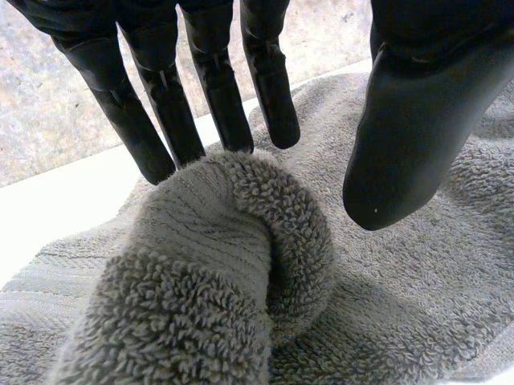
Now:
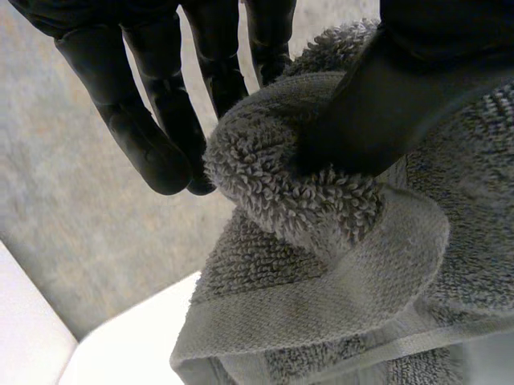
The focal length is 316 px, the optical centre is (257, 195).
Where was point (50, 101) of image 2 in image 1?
out of view
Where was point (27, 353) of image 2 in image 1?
out of view
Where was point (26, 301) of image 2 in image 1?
out of view
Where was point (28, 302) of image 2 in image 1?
out of view
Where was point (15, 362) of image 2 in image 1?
out of view
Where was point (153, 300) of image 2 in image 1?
[8, 188]
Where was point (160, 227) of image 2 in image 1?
[19, 105]
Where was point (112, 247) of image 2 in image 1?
out of view
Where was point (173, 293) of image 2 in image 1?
[32, 182]
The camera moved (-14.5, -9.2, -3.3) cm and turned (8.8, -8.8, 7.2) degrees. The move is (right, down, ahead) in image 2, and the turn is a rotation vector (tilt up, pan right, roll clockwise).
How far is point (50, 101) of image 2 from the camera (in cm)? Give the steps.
Same point in image 1: out of view, so can't triangulate
Estimated depth ~ 59.5 cm
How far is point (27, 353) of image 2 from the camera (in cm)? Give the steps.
Same point in image 1: out of view, so can't triangulate
Estimated depth ~ 52.8 cm
